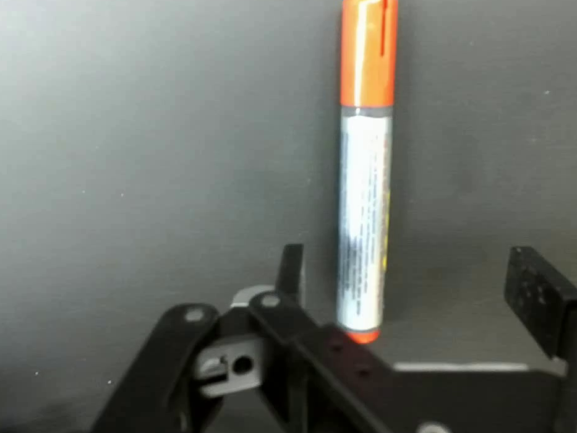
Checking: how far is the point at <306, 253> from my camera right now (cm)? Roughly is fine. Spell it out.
Nineteen centimetres.
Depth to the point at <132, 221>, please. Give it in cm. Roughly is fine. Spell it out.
Nineteen centimetres.
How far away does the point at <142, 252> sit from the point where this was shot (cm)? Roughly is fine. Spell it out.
Nineteen centimetres.
